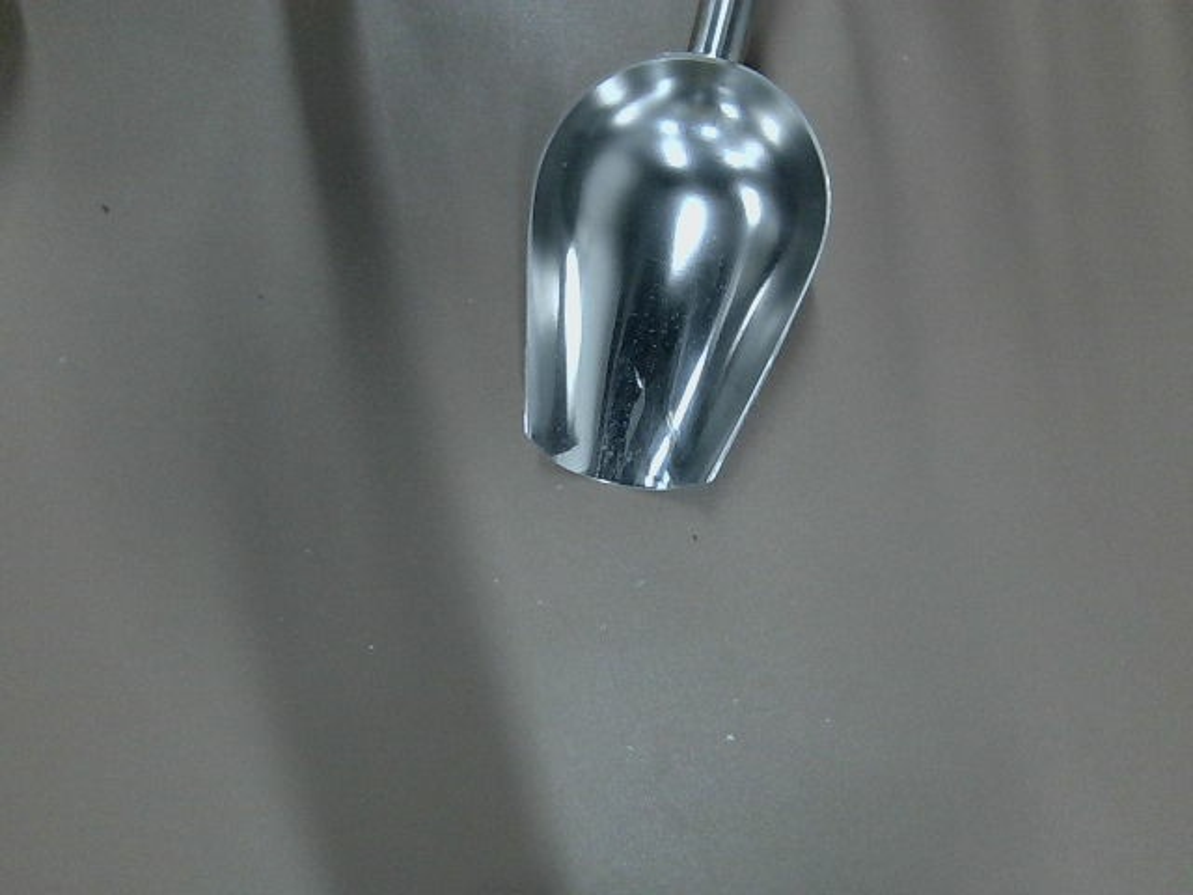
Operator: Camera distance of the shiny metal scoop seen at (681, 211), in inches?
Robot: 11.4
